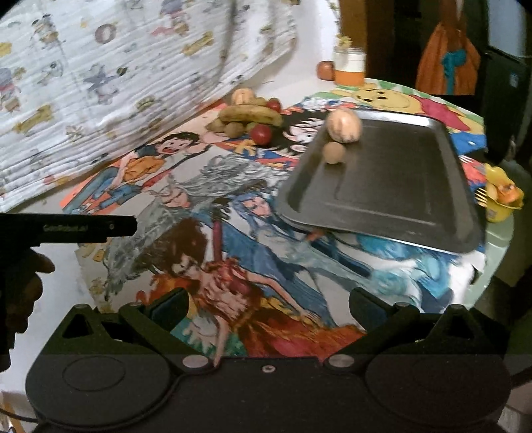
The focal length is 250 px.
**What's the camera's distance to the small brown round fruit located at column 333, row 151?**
roughly 28.2cm

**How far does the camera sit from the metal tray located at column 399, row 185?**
roughly 24.9cm

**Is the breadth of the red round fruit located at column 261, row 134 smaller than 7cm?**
yes

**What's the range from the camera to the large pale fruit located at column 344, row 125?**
roughly 30.4cm

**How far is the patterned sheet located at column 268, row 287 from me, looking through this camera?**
roughly 18.9cm

